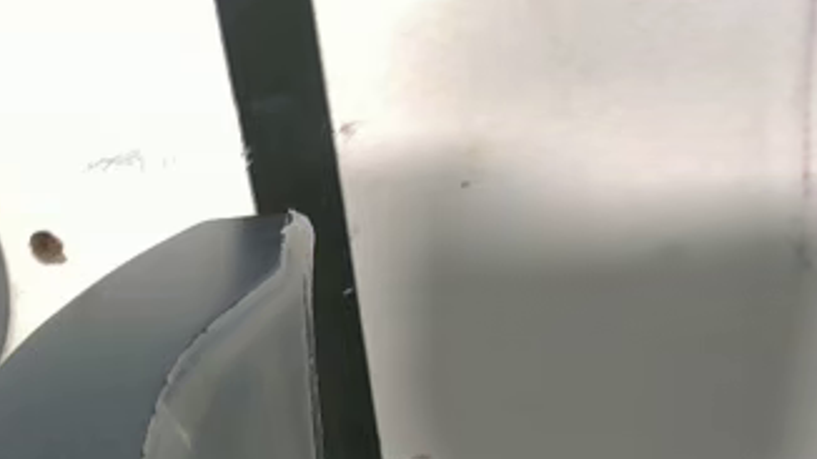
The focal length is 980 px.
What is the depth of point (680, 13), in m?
0.181
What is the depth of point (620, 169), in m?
0.197
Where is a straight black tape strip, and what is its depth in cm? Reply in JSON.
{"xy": [281, 139], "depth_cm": 20.8}
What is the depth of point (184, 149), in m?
0.214
